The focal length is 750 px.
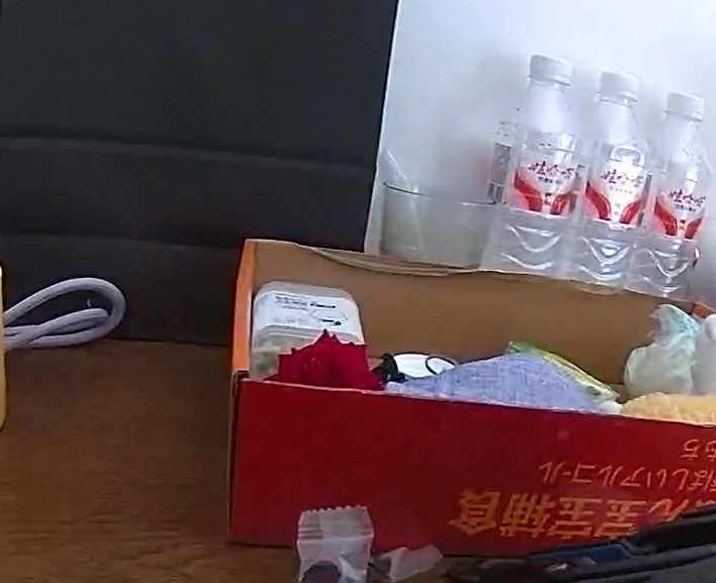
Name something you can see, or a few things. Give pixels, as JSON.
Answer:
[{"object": "small clear plastic sachet", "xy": [335, 538]}]

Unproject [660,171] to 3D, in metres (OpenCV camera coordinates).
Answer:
(0.248, -0.106, 0.584)

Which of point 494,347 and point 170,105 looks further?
point 494,347

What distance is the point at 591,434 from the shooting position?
28.0 centimetres

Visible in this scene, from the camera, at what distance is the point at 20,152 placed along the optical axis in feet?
1.458

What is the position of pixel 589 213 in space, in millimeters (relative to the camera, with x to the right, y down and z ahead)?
(182, -65, 575)

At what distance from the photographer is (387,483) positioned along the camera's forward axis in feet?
0.905

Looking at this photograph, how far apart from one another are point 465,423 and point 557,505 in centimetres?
6.0

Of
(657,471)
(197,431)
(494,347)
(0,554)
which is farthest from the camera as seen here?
(494,347)

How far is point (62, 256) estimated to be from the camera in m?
0.464

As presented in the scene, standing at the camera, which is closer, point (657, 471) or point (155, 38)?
point (657, 471)

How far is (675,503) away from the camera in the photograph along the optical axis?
0.978ft

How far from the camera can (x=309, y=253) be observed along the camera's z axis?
18.89 inches

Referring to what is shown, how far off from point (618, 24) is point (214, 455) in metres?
0.489

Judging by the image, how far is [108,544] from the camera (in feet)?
0.870

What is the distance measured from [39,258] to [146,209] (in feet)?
0.255

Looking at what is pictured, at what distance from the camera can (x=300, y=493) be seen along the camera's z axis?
27.3cm

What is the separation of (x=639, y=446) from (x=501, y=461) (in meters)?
0.060
